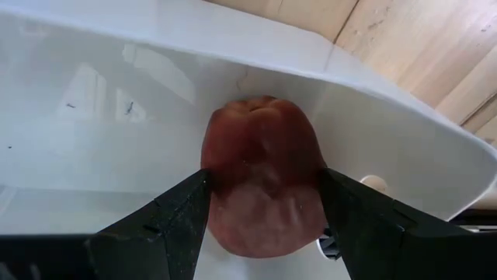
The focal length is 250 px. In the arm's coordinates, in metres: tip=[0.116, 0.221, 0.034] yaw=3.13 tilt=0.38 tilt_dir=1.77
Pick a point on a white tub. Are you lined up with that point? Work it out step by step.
White tub: at (117, 102)
Spot straight below the gripper: (270, 182)
Gap right in the picture ≈ -0.068 m
Gap up in the picture ≈ 0.021 m
Picture right, in the arm's axes = (cos(yaw), sin(yaw)) = (cos(3.13), sin(3.13)) = (-1.000, 0.012)
Picture up, in the arm's axes = (-sin(yaw), cos(yaw)) = (-0.012, -1.000)
Move = gap right × picture right + gap up × picture up = -0.068 × (-1.000, 0.012) + 0.021 × (-0.012, -1.000) = (0.068, -0.022) m
New position = tip + move = (0.116, 0.221) + (0.068, -0.022) = (0.184, 0.199) m
Length of the move = √(0.068² + (-0.022)²) = 0.071 m
Lined up (within 0.02 m)? 0.071 ≥ 0.02, so no
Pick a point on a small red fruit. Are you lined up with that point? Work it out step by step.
Small red fruit: at (264, 148)
Spot straight below the gripper: (270, 182)
Gap right in the picture ≈ -0.003 m
Gap up in the picture ≈ 0.016 m
Picture right, in the arm's axes = (cos(yaw), sin(yaw)) = (cos(3.13), sin(3.13)) = (-1.000, 0.012)
Picture up, in the arm's axes = (-sin(yaw), cos(yaw)) = (-0.012, -1.000)
Move = gap right × picture right + gap up × picture up = -0.003 × (-1.000, 0.012) + 0.016 × (-0.012, -1.000) = (0.003, -0.016) m
New position = tip + move = (0.116, 0.221) + (0.003, -0.016) = (0.119, 0.205) m
Length of the move = √(0.003² + (-0.016)²) = 0.016 m
Lined up (within 0.02 m)? 0.016 < 0.02, so yes
